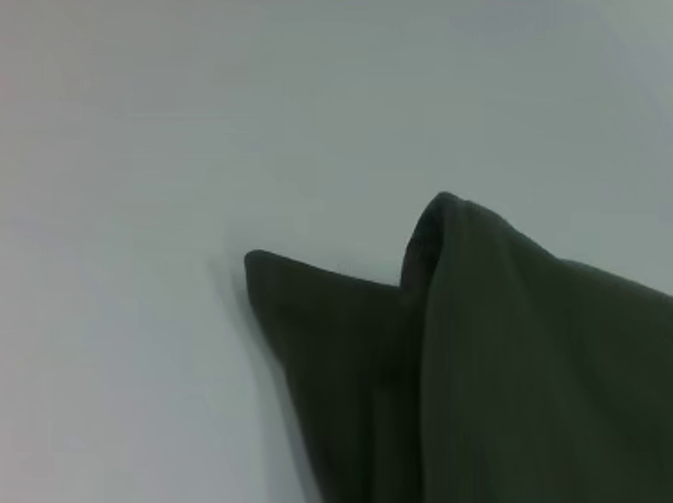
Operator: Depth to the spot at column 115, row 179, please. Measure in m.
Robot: 0.353 metres
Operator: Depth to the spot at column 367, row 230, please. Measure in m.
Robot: 0.377 metres
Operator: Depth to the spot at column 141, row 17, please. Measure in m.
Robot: 0.453 metres
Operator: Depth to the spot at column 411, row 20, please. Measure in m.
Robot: 0.549 metres
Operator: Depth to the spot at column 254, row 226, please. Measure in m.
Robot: 0.357 metres
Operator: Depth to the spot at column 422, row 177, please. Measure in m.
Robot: 0.420 metres
